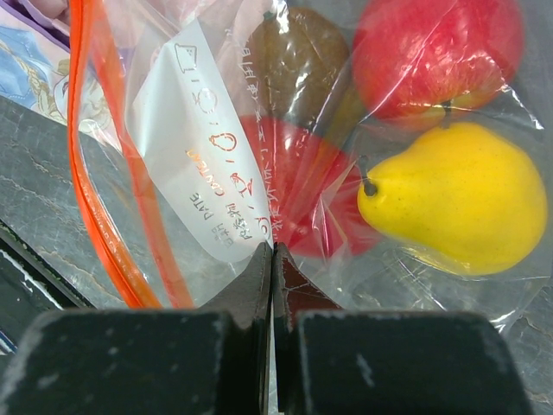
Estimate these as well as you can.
Coming at the yellow pear from the side opposite the gripper: is that from the left or right in the image? right
To approach the yellow pear from its side facing away from the gripper, should you come in from the right or left, in the camera's view? right
